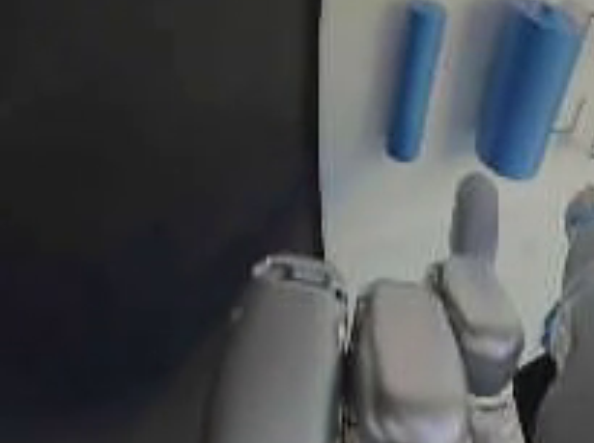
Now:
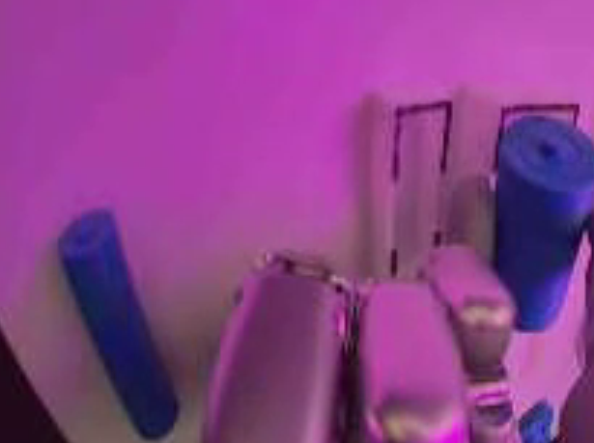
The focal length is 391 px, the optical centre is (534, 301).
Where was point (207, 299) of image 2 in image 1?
[449, 84]
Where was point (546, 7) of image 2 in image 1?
out of view
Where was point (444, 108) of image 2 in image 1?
out of view
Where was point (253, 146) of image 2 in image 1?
out of view
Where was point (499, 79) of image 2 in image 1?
out of view
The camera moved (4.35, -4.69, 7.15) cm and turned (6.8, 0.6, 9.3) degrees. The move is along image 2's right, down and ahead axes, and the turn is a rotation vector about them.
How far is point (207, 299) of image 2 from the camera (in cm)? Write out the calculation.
Same point in image 1: (449, 84)
Lens distortion: too large to triangulate
Depth ≈ 8.5 cm
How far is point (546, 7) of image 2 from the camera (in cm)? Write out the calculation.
Same point in image 1: out of view, so can't triangulate
Depth ≈ 12.7 cm
